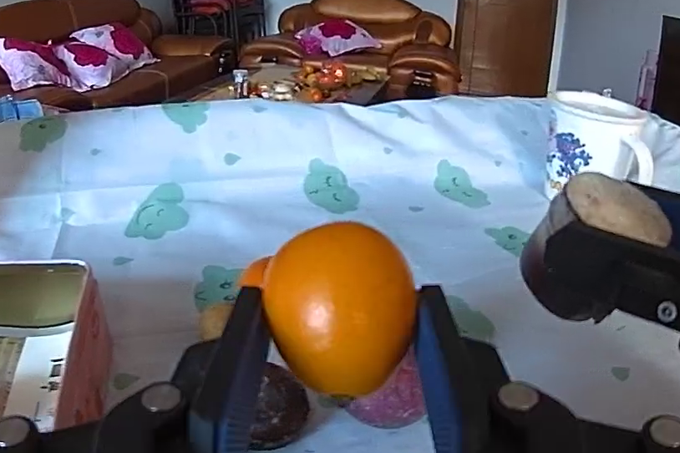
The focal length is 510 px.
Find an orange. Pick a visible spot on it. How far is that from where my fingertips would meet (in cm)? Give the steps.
Where the fingertips would meet: at (340, 305), depth ~ 13.1 cm
Orange: at (338, 295), depth ~ 10.0 cm
Forward = object depth - fingertip depth = 10.0 - 13.1 = -3.1 cm
Right of the fingertips ~ 0.0 cm
Down from the fingertips ~ -1.0 cm
Straight-line distance = sqrt(forward**2 + right**2 + down**2) = sqrt((-3.1)**2 + 0.0**2 + (-1.0)**2) = 3.3 cm
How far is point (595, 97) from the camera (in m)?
0.457
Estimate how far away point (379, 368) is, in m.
0.100
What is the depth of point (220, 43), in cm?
353.4
